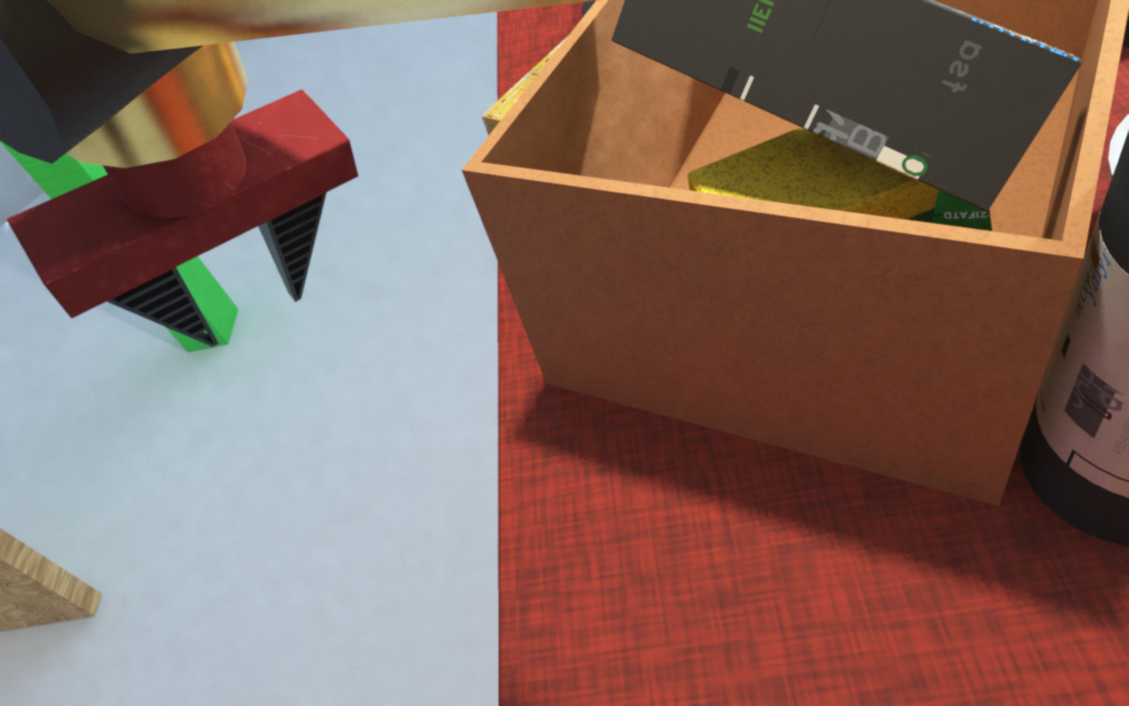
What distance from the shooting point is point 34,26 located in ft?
0.775

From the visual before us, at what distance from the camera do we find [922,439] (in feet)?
1.285

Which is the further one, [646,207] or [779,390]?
[779,390]

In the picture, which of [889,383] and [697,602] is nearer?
[889,383]

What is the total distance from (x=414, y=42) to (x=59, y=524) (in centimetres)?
177.6

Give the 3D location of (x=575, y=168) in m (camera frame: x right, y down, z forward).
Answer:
(0.006, -0.108, 0.478)

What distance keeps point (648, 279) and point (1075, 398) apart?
18.9cm

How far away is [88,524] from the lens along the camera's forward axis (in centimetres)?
165.7

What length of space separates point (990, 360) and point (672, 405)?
0.179 meters

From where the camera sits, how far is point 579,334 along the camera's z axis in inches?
18.06

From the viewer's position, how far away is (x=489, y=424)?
5.212 ft

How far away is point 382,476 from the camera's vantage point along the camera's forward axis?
5.141 feet

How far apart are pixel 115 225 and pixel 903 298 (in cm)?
33.8

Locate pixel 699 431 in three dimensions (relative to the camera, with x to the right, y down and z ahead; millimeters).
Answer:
(78, 45, 471)

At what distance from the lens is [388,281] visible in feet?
6.341

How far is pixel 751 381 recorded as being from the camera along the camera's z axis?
16.48 inches

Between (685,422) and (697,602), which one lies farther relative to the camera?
(685,422)
